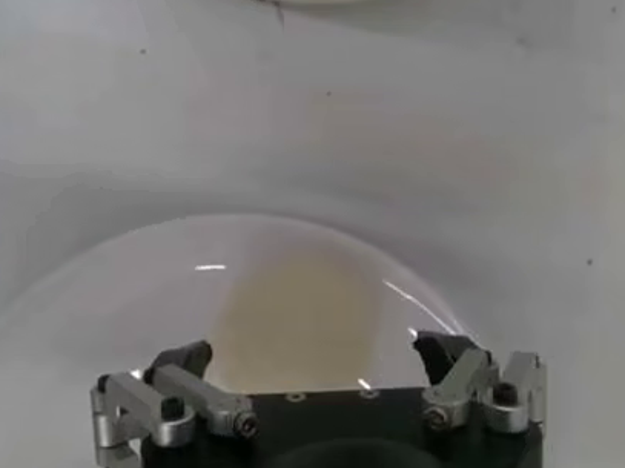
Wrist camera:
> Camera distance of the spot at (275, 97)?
approx. 30.0 centimetres
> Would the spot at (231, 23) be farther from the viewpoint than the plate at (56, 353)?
yep
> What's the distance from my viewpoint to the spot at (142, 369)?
approx. 26.4 centimetres
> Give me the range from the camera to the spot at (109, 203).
approx. 27.5 centimetres
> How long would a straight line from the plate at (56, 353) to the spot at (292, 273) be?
approx. 12.9 centimetres
